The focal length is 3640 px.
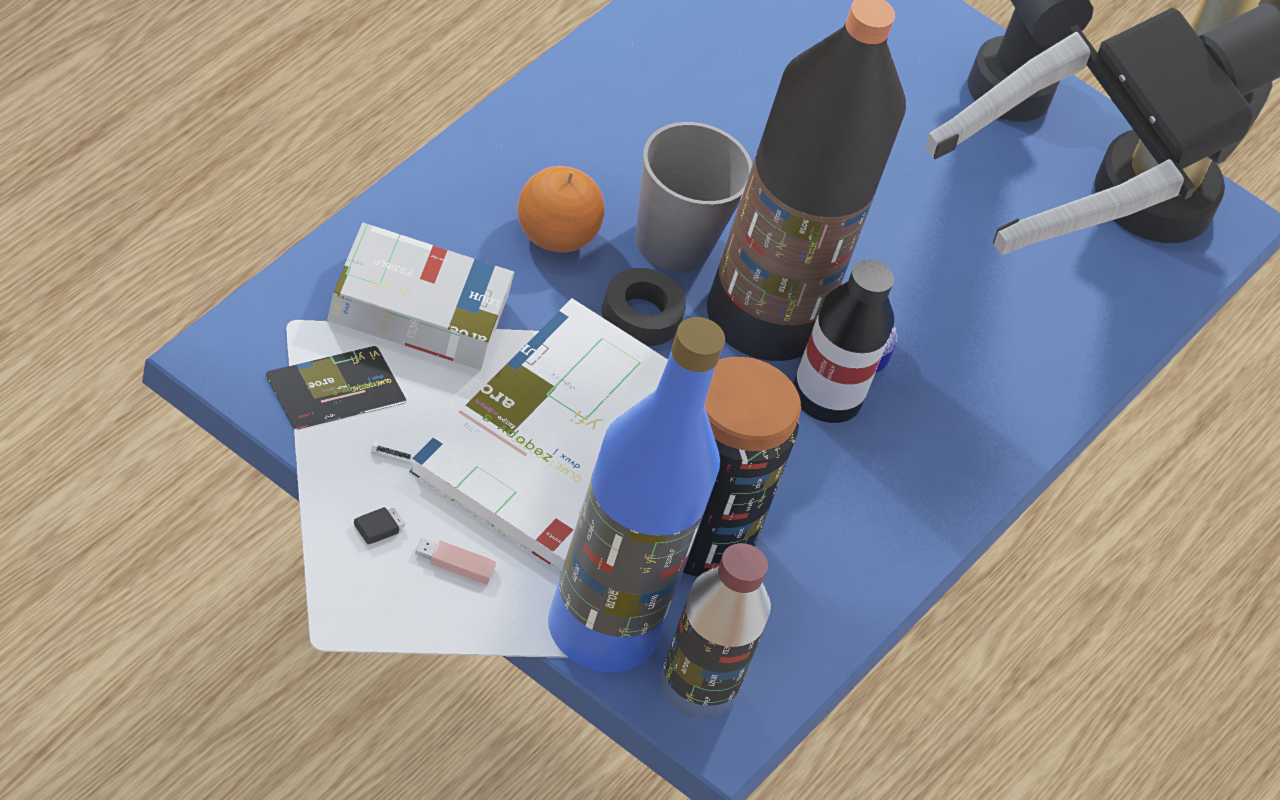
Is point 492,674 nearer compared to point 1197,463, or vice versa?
point 492,674

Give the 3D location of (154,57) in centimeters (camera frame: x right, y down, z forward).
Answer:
(-50.2, -35.4, 376.8)

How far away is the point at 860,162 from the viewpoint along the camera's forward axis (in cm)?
248.5

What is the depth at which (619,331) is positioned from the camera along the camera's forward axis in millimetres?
2602

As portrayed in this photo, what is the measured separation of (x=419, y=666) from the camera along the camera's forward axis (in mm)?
3340

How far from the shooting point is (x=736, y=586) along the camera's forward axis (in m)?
2.329

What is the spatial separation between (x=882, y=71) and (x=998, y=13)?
1.663 metres

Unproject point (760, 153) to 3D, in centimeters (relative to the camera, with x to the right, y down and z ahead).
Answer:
(8.4, -17.1, 253.1)

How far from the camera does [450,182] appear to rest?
8.811 ft

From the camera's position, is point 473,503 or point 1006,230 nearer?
point 1006,230

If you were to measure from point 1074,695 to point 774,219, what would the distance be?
107.5 cm

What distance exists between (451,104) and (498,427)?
133.8 centimetres

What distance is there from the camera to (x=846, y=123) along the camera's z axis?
2460 millimetres

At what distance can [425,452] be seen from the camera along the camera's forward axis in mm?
2493

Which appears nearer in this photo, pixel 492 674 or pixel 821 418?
pixel 821 418

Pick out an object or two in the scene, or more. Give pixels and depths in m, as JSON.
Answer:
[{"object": "bottle", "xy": [846, 344], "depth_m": 2.548}]

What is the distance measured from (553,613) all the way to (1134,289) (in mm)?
593

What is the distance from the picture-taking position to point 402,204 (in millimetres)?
2661
